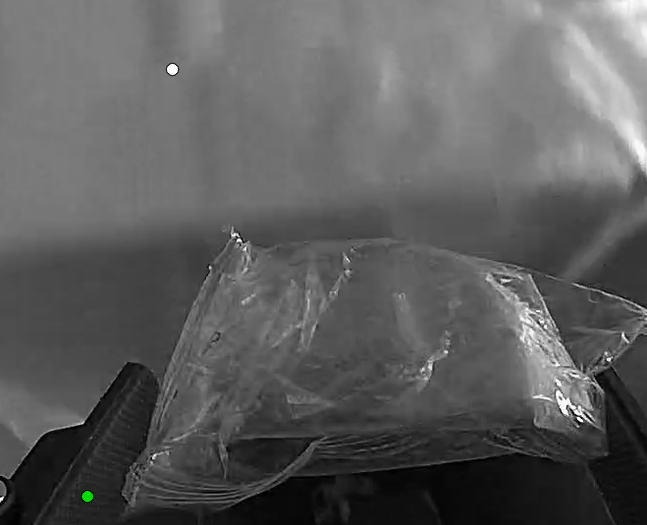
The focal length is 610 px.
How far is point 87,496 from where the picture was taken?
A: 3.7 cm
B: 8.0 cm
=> B
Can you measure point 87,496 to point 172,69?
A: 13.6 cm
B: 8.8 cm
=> A
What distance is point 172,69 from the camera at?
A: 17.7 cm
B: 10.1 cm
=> A
